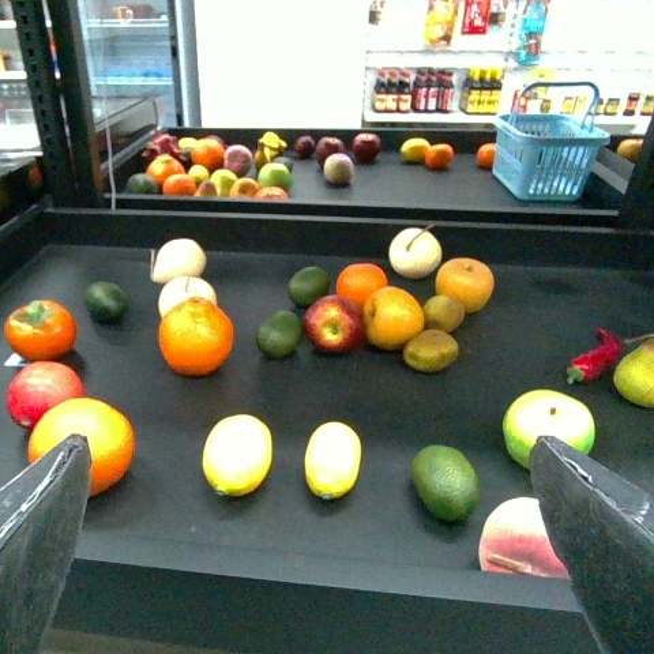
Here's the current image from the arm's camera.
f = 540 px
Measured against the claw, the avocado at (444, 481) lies right.
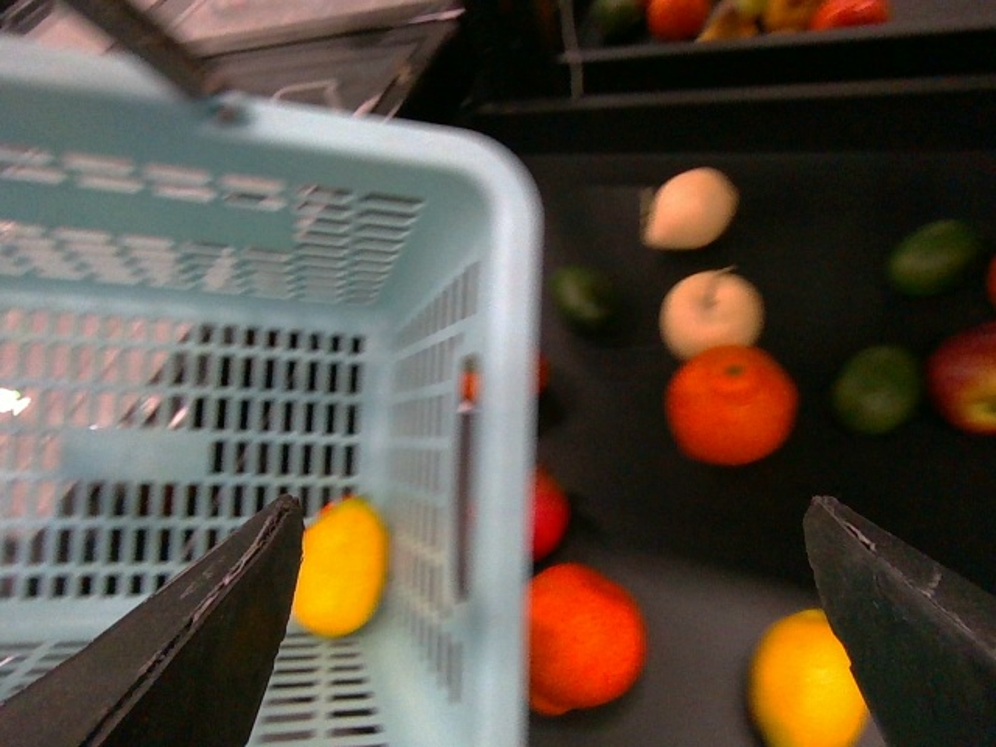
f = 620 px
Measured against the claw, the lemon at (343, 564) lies left.
